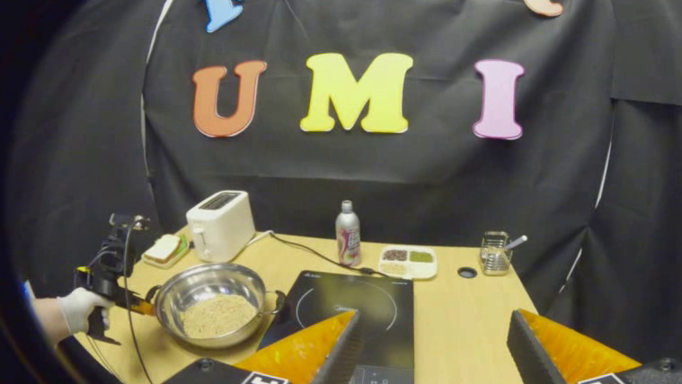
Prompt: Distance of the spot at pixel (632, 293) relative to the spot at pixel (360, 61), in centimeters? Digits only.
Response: 121.0

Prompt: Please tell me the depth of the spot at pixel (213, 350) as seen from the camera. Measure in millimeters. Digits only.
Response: 428

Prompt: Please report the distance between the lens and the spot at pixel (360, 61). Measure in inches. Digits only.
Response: 32.8

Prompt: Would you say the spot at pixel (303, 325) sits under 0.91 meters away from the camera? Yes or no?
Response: Yes

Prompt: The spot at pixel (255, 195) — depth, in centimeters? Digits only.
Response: 101.4

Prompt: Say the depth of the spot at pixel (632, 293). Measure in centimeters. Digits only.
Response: 46.9

